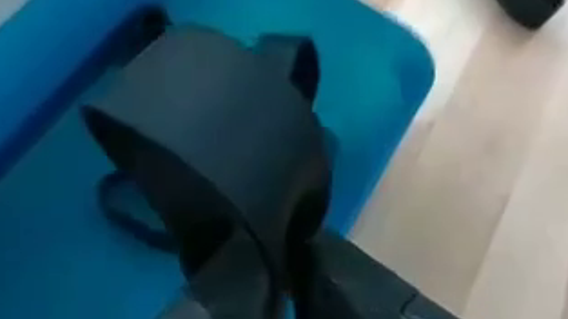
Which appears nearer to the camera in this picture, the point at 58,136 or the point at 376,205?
the point at 58,136

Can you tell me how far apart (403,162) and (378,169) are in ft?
0.252

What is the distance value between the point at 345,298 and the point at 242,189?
0.090 feet

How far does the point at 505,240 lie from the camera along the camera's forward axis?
26.2 centimetres

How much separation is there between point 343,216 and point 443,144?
0.337 ft

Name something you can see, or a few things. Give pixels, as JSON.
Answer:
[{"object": "wide black rubber band", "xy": [215, 144]}]

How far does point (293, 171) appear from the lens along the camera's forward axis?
0.331 feet

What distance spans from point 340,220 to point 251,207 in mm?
104

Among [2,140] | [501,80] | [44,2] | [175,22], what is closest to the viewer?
[44,2]

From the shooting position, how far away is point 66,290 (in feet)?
0.682

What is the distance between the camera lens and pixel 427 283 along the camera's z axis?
24.5cm

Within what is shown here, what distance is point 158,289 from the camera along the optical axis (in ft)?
0.709

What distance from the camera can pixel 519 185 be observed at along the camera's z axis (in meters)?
0.276

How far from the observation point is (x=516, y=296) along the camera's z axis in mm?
252

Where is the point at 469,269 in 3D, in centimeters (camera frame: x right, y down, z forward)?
(7.6, 4.5, 25.2)

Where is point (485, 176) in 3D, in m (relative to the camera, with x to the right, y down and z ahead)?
(0.090, 0.007, 0.274)

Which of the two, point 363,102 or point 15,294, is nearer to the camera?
point 15,294

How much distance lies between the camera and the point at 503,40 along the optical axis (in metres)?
0.314
